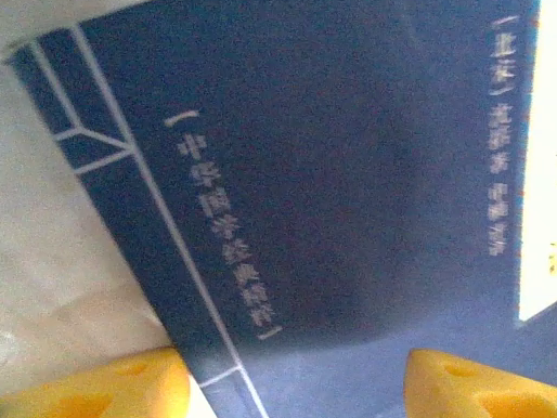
How far apart are point (283, 16) and point (481, 380) in real space, point to point? Use mm.
70

In this picture, how far from the camera is point (165, 377)? Use mm.
79

Please compute the straight-line distance between point (503, 390) and point (158, 222). Use mm.
65

I'd like to know the distance between point (165, 377) and point (10, 197). Use mm.
41

What's the depth to point (10, 197)? Use mm.
67

Say whether point (243, 286) is located less than 180 millimetres from the camera that shot this.
yes

